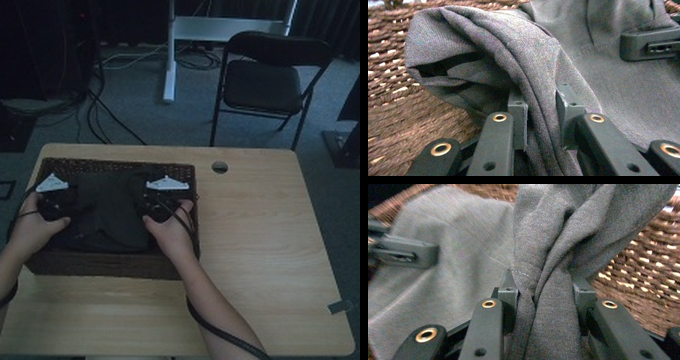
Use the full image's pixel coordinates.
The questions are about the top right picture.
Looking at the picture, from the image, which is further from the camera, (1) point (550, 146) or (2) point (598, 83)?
(2) point (598, 83)

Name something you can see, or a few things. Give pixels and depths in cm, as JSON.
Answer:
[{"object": "brown wicker basket", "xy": [390, 73], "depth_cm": 15.9}]

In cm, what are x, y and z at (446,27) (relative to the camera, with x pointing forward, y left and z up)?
(8.8, 4.3, 3.4)

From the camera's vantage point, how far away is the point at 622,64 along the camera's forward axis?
14.4 cm

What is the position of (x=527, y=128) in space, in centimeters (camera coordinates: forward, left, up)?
(8.5, -0.2, -2.1)

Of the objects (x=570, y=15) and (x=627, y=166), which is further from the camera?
(x=570, y=15)

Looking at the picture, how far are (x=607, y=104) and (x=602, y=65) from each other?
0.039 metres

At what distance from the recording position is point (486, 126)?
2.61 inches

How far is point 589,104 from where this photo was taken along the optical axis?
11.4 centimetres

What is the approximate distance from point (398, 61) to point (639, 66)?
22.5 cm

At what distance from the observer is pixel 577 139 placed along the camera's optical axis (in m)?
0.076

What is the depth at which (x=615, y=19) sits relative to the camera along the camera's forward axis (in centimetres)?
14.6

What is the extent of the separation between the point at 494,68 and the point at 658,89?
5.17 inches

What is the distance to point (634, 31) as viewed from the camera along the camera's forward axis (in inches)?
5.46

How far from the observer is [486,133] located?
6.2cm

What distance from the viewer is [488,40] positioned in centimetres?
8.4

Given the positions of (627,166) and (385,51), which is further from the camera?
(385,51)

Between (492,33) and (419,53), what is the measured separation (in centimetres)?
4.1
